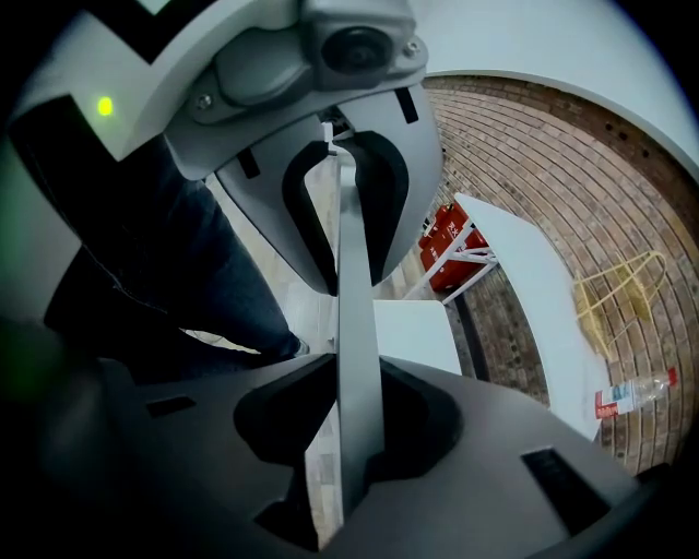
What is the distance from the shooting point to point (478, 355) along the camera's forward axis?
828 millimetres

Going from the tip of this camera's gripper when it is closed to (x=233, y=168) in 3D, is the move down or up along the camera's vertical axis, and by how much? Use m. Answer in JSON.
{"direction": "up", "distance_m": 0.096}

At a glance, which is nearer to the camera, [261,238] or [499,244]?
[499,244]

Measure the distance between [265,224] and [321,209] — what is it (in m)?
1.509

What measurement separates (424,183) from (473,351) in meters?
1.225

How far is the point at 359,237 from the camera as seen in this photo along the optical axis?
11.0 centimetres

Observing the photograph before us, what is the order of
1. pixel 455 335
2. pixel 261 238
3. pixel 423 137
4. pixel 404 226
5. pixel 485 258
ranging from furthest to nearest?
pixel 261 238 > pixel 455 335 > pixel 485 258 > pixel 404 226 > pixel 423 137

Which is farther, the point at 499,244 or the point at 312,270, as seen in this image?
the point at 499,244

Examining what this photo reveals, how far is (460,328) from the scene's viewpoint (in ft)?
3.232

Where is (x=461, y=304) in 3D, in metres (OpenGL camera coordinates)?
(0.779, -0.187, -1.025)

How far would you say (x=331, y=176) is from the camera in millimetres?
1812

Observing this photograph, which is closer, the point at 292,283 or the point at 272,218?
the point at 272,218

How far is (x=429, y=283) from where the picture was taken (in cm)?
114.7

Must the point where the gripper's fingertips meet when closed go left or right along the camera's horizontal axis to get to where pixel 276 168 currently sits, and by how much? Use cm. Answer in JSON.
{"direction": "left", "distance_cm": 2.2}

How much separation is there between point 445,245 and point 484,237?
72.5 centimetres

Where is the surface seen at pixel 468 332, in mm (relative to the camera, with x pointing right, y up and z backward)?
(788, -369, -942)

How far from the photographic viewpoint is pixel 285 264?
104.2cm

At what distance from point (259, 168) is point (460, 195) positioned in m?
0.557

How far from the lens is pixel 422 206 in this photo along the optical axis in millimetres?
78

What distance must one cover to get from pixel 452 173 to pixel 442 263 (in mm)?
1011

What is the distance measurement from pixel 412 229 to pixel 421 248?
138.5 centimetres

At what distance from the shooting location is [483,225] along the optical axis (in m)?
0.344

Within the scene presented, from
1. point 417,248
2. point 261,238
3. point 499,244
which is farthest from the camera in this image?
point 417,248

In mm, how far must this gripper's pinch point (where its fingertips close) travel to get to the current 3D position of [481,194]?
1294

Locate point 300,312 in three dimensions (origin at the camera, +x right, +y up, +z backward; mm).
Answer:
(-276, -199, -897)

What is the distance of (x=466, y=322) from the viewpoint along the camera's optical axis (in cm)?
96.0

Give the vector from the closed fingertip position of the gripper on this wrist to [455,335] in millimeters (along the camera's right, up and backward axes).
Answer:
(708, -335, -849)
